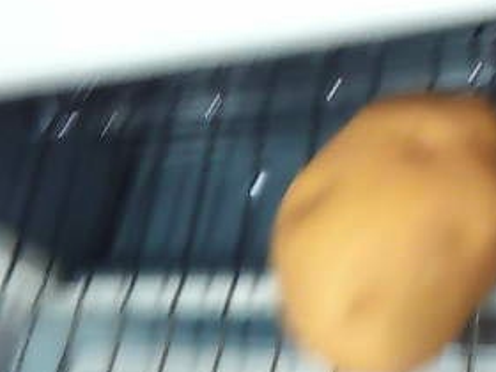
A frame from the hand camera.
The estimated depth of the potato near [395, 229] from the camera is 19.5 centimeters.
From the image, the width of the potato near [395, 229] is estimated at 8.3 centimeters.
